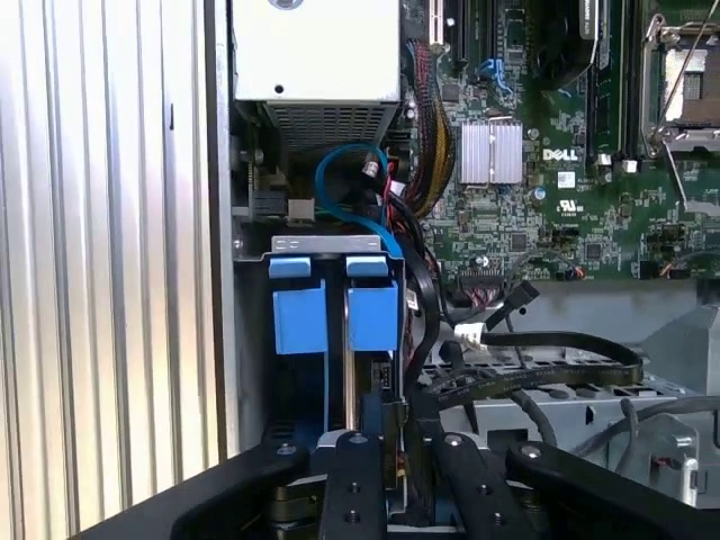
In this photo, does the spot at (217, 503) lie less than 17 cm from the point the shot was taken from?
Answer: Yes.
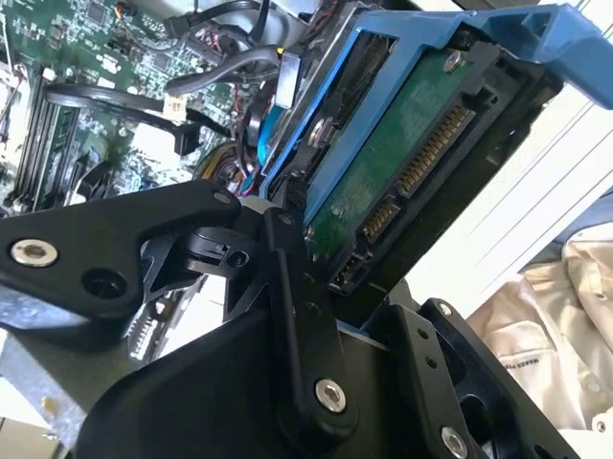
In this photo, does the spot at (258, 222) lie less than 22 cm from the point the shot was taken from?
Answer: Yes.
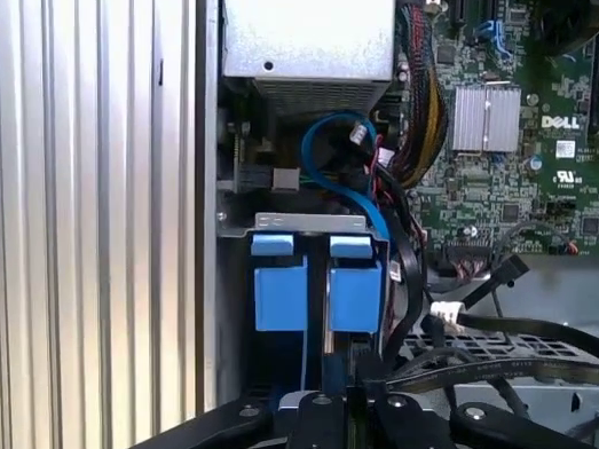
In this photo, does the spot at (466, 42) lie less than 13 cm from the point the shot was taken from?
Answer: No.
